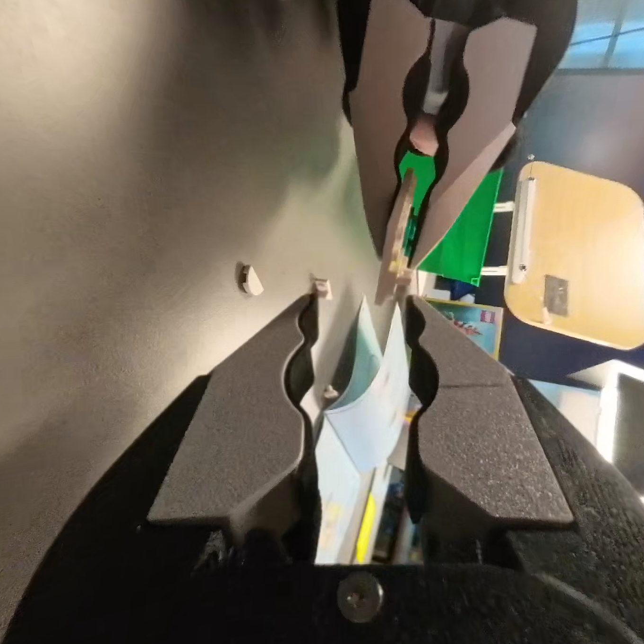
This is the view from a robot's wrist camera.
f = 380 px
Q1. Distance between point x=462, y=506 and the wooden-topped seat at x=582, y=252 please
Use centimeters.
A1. 70.2 cm

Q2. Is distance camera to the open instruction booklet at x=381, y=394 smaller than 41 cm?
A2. yes

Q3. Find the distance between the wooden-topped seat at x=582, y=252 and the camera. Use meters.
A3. 0.605 m

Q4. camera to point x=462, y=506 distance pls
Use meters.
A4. 0.063 m

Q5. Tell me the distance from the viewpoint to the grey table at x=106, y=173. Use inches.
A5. 4.2 in

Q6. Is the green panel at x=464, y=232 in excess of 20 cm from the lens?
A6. yes

